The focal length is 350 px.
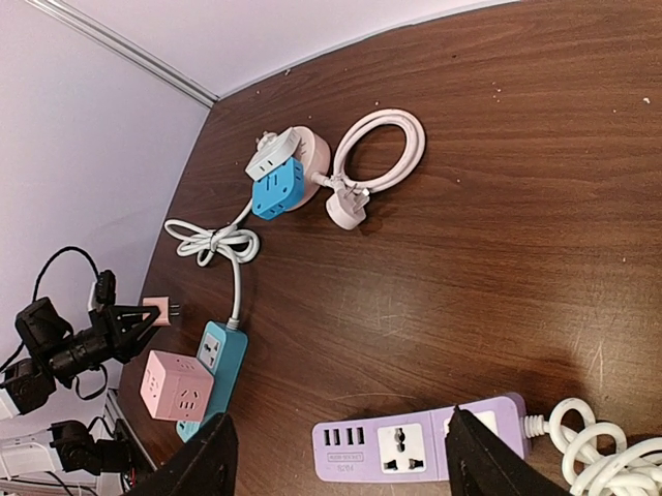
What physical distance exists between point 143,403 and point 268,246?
1.304ft

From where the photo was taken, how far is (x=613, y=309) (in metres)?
0.174

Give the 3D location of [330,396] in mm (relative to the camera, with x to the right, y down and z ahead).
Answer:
(-5, 133, 291)

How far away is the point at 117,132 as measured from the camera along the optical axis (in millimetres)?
623

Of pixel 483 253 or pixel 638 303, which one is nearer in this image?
pixel 638 303

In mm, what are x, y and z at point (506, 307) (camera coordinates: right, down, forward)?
(119, 43, 224)

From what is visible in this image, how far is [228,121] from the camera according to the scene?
25.02 inches

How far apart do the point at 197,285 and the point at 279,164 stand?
24.3 centimetres

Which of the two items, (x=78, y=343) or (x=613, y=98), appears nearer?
(x=613, y=98)

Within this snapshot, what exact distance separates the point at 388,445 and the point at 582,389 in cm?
13.5

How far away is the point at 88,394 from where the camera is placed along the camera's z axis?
60.9 centimetres

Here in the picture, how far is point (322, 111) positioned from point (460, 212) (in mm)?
255

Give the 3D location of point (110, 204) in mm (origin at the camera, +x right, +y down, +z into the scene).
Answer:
(-472, -87, 626)

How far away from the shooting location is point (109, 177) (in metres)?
0.620

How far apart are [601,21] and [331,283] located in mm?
382

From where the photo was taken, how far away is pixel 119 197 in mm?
642

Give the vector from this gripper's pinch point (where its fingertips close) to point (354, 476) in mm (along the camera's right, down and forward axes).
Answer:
(12, 113, 125)

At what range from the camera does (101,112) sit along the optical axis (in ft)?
1.944

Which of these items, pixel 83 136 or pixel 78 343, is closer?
pixel 78 343

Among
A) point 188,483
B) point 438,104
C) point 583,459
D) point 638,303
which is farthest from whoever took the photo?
point 438,104

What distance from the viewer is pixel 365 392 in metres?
0.271

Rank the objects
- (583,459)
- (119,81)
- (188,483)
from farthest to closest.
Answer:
(119,81) > (583,459) > (188,483)

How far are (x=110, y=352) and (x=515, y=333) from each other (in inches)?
19.82

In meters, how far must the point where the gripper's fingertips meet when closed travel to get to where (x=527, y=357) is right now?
0.169

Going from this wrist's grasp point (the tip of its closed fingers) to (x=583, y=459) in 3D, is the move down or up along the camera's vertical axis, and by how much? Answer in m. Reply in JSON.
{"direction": "down", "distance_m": 0.068}

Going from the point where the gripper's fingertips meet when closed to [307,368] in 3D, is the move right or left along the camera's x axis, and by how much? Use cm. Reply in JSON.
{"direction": "left", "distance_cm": 2.8}

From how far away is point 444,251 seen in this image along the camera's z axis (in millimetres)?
270
